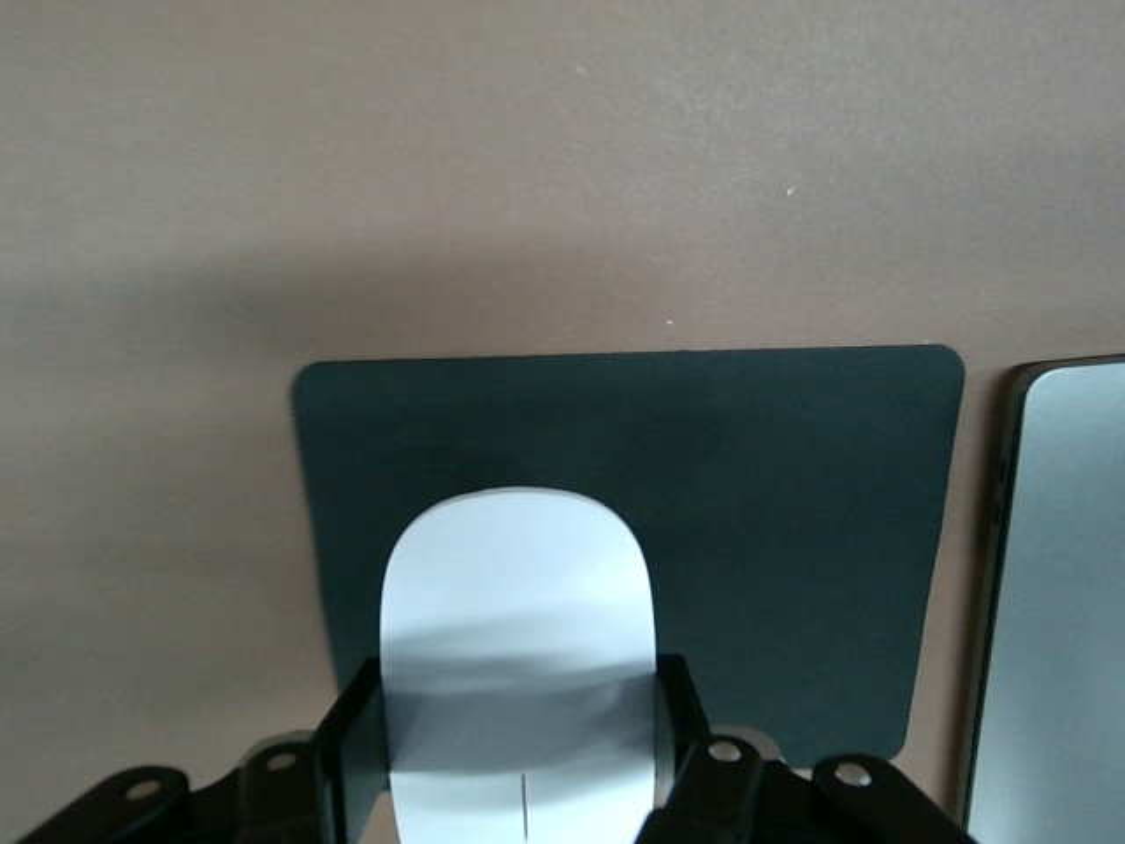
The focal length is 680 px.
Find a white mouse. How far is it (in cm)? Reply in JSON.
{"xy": [517, 633], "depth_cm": 14.5}
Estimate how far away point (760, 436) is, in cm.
21.6
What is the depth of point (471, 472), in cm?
21.5
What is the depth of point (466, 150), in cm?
18.8
